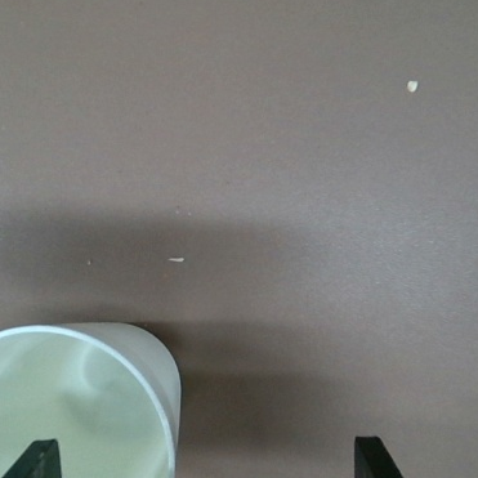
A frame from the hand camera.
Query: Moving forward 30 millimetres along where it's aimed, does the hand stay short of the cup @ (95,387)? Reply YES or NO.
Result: YES.
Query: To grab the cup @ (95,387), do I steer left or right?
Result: left
